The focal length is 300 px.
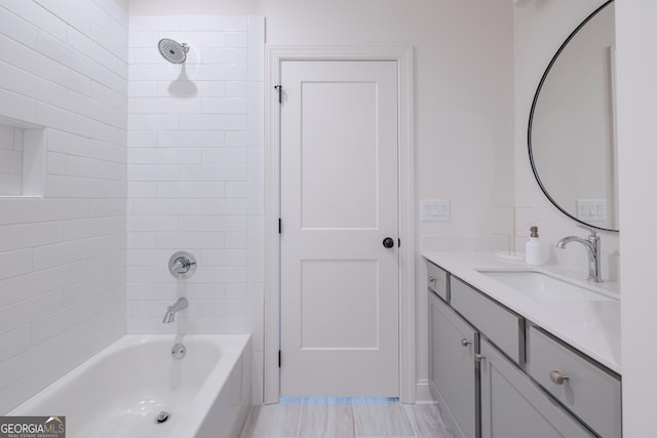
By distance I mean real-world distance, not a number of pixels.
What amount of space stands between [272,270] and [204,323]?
0.52 metres

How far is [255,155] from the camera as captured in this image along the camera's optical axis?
70.5 inches

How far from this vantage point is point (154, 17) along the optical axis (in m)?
1.78

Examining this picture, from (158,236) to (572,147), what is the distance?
2268mm

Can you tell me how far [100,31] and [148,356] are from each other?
1796 mm

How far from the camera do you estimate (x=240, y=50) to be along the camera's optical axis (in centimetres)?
179

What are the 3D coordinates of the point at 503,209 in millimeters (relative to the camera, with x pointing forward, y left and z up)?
(1837, -1089, 57)

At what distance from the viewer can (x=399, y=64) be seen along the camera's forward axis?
5.94 feet

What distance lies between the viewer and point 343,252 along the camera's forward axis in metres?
1.82

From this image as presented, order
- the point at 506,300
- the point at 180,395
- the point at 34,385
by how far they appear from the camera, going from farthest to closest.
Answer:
the point at 180,395, the point at 34,385, the point at 506,300

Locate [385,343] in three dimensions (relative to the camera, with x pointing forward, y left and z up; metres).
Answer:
(1.81, -0.35, -0.76)

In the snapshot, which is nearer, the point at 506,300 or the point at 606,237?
the point at 506,300

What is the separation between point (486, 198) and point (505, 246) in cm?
33

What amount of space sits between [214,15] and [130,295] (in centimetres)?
177

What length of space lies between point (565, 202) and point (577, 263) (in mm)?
302

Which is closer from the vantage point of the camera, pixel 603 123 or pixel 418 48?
pixel 603 123

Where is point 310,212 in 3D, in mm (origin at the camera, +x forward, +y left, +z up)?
(1821, 111, 38)

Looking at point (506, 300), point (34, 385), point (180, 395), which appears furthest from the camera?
point (180, 395)

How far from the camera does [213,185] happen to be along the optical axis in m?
1.79

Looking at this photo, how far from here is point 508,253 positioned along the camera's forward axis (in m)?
1.71

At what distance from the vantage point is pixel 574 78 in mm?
1411

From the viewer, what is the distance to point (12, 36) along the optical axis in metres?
1.13

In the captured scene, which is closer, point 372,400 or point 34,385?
point 34,385
